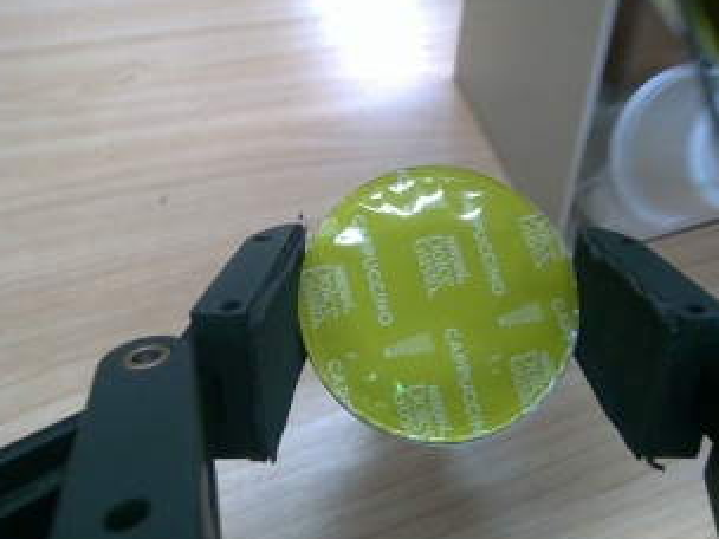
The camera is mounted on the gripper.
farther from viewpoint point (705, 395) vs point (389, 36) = point (389, 36)
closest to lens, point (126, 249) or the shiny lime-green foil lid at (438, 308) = the shiny lime-green foil lid at (438, 308)
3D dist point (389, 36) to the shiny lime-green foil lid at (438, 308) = 24.7 centimetres
